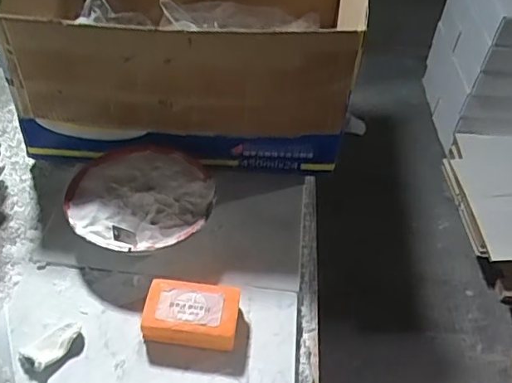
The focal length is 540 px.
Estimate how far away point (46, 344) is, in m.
0.53
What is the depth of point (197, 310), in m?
0.54
